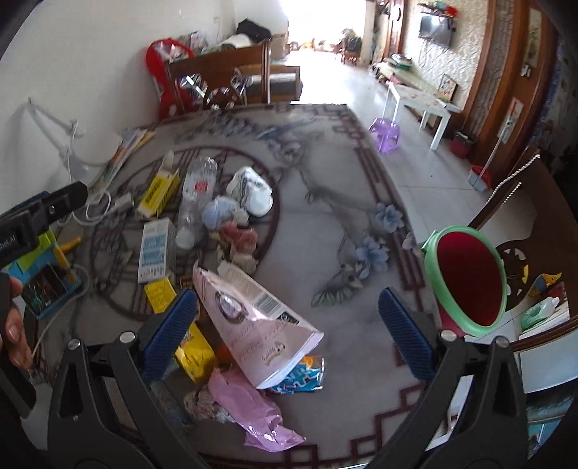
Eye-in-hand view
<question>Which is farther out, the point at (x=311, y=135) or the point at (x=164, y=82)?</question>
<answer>The point at (x=164, y=82)</answer>
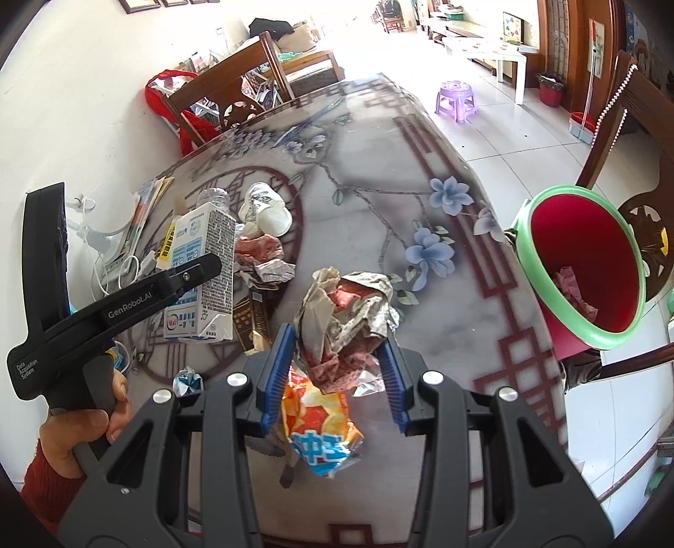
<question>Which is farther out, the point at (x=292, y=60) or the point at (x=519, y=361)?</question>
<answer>The point at (x=292, y=60)</answer>
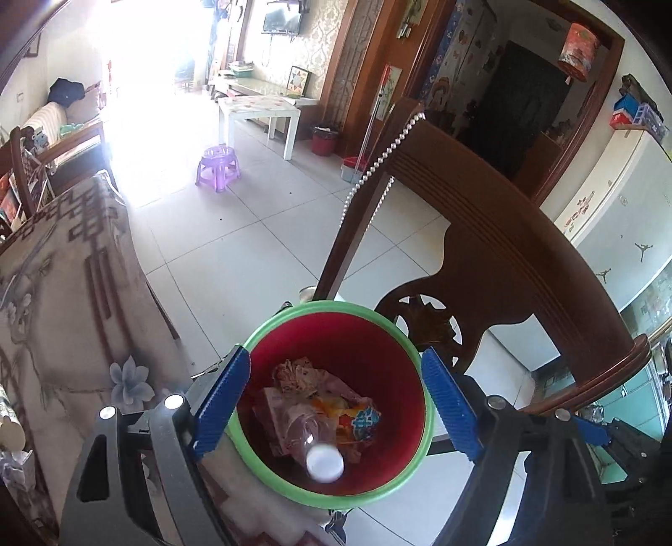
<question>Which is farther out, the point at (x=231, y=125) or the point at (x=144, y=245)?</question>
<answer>The point at (x=231, y=125)</answer>
